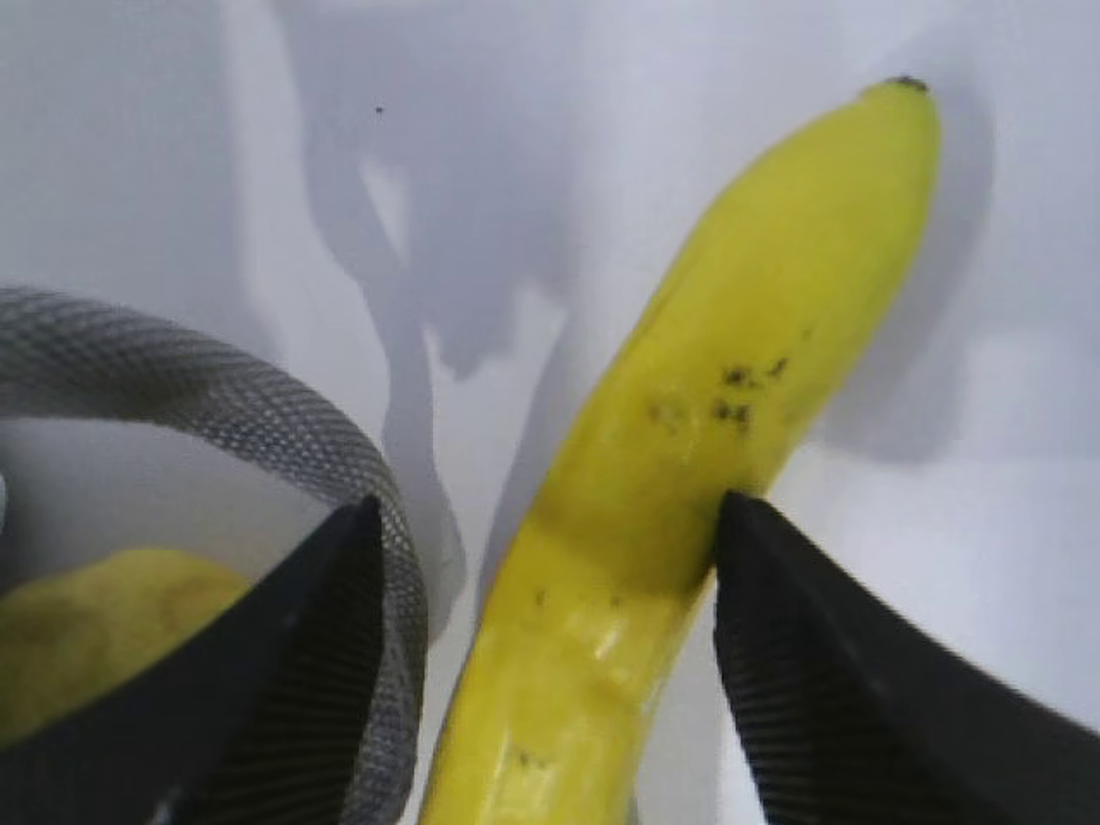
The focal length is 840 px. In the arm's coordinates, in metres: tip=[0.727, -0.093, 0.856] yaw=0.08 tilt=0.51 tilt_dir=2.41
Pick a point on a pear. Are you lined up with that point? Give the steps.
Pear: at (86, 621)
Spot straight below the gripper: (571, 539)
Gap right in the picture ~ -0.085 m
Gap up in the picture ~ -0.018 m
Picture right, in the arm's axes = (cos(yaw), sin(yaw)) = (cos(0.08), sin(0.08)) = (0.997, 0.080)
Picture up, in the arm's axes = (-sin(yaw), cos(yaw)) = (-0.080, 0.997)
Move = gap right * picture right + gap up * picture up = -0.085 * (0.997, 0.080) + (-0.018) * (-0.080, 0.997) = (-0.083, -0.025) m
Goal = tip + move = (0.727, -0.093) + (-0.083, -0.025) = (0.644, -0.118) m
Length of the move = sqrt((-0.083)**2 + (-0.025)**2) = 0.087 m
Lined up (within 0.02 m)? 0.087 >= 0.02, so no
